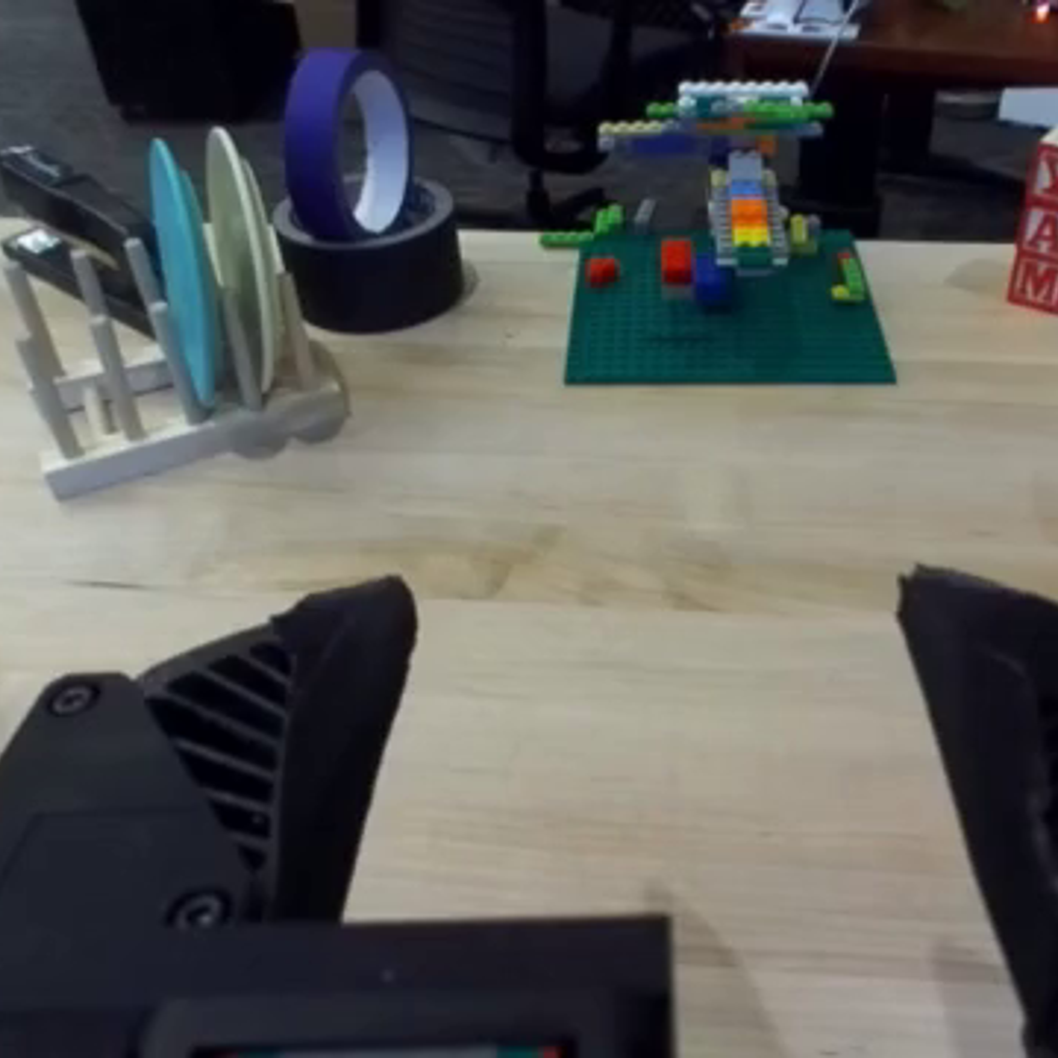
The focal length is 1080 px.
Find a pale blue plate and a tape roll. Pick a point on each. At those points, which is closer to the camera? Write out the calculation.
Pale blue plate: pixel (189, 292), depth ≈ 44.0 cm
Tape roll: pixel (339, 77), depth ≈ 49.6 cm
Comparison: 44.0 < 49.6
Closer: pale blue plate
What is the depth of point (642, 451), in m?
0.476
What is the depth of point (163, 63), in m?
3.105
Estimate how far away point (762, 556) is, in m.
0.422
